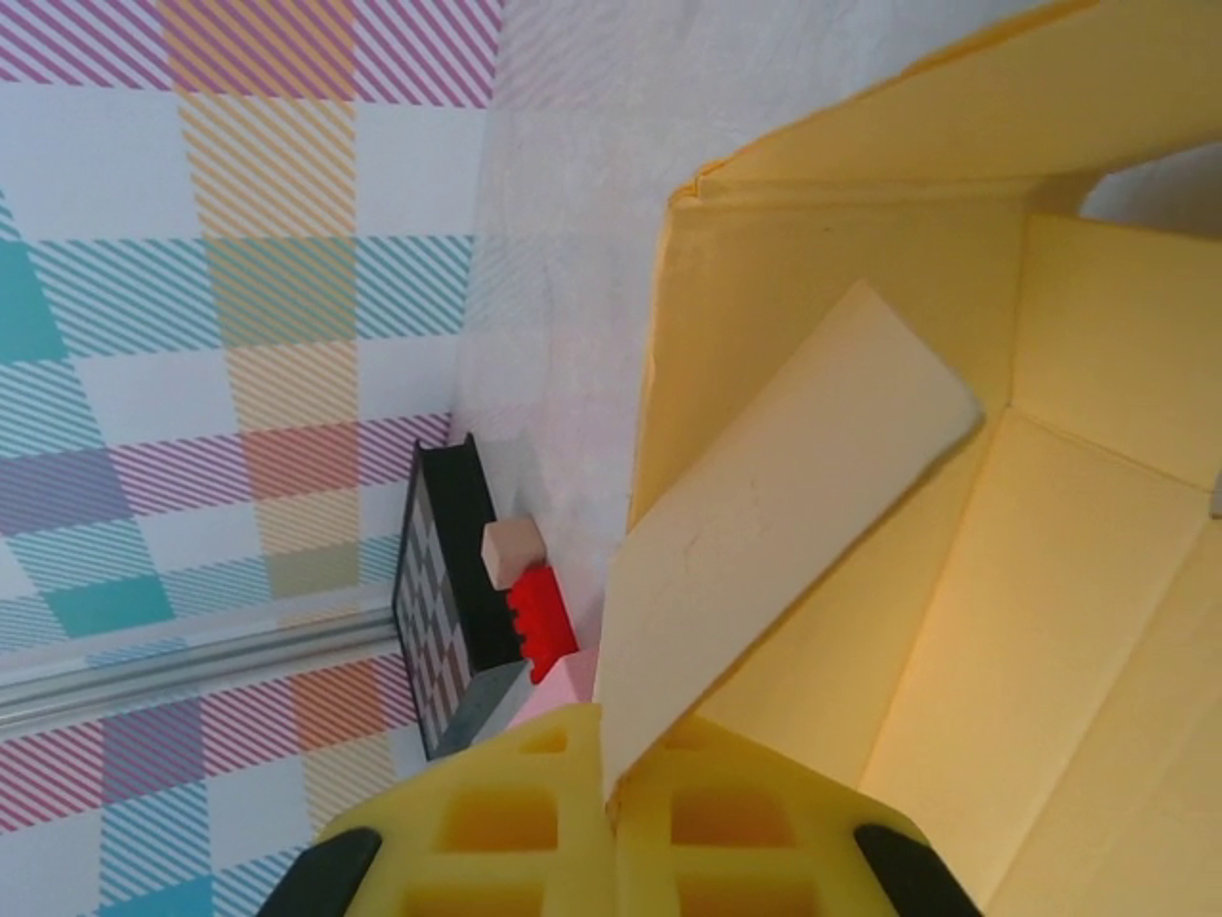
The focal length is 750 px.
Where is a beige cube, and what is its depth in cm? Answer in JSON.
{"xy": [516, 545], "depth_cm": 44.9}
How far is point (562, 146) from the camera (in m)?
0.350
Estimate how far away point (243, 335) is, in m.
0.501
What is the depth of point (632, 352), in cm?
31.4
